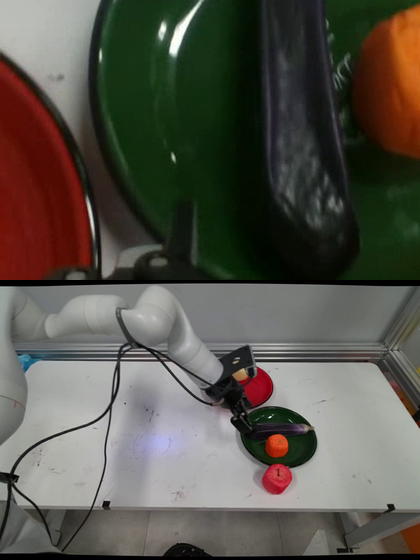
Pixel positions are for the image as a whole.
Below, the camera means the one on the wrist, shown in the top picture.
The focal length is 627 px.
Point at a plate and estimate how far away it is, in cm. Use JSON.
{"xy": [177, 62], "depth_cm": 30.1}
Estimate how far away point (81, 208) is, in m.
0.25
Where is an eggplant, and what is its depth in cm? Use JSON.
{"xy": [302, 115], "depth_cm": 25.6}
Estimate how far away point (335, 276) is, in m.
0.25
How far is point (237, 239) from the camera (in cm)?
27.3
